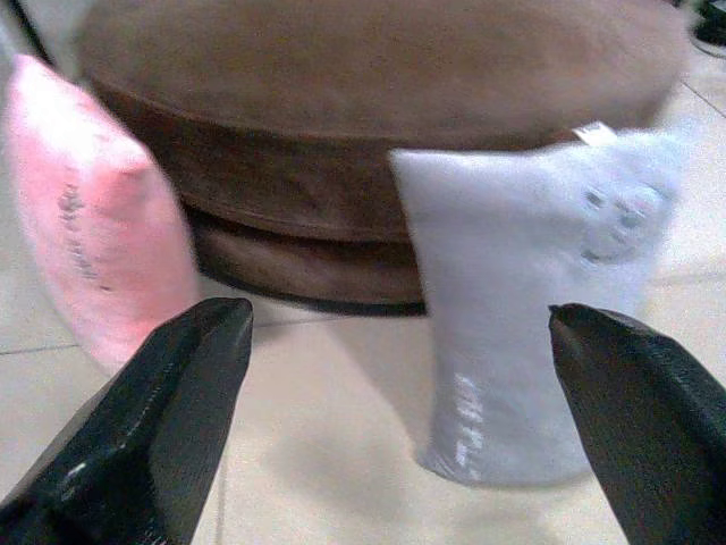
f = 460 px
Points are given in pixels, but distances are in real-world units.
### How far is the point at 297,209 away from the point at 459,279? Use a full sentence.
The point at 297,209 and the point at 459,279 sit about 198 mm from each other.

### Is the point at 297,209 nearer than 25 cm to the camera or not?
No.

